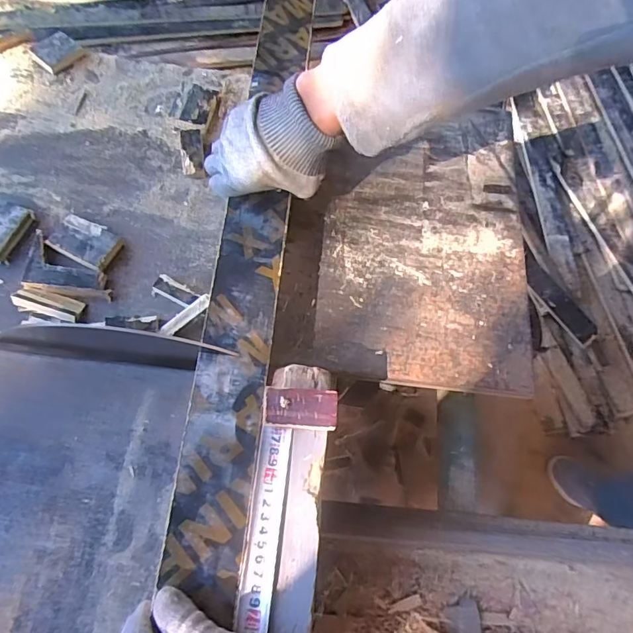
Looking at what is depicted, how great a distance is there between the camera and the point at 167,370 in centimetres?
45.9

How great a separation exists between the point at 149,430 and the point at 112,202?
255 millimetres

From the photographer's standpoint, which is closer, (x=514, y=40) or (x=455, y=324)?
(x=514, y=40)

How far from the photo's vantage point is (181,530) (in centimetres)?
36.8

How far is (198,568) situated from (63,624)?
0.126 m

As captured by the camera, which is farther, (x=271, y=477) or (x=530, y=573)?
(x=530, y=573)

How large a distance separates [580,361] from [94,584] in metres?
1.252

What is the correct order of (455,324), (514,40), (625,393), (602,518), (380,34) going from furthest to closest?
(625,393), (602,518), (455,324), (380,34), (514,40)

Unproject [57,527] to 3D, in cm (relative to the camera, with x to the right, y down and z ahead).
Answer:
(-21.9, 17.9, 40.3)

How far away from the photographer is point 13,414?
0.432 metres

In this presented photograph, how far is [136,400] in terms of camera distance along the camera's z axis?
448 millimetres

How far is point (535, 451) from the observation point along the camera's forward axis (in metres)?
1.169

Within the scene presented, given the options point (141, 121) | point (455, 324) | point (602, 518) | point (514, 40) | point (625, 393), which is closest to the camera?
point (514, 40)

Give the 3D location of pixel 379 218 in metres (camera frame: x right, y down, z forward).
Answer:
(0.073, -0.115, 0.556)

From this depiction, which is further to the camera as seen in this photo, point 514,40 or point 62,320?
point 62,320

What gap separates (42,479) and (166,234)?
10.42 inches

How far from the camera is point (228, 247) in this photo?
46.2 cm

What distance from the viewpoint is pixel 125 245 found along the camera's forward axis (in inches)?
19.78

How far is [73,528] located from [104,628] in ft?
0.270

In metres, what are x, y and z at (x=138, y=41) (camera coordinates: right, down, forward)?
(-0.535, -0.824, 1.426)

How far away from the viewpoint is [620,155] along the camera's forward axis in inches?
64.57

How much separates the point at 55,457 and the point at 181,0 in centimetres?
159.4

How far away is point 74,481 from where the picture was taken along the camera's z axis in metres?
0.417
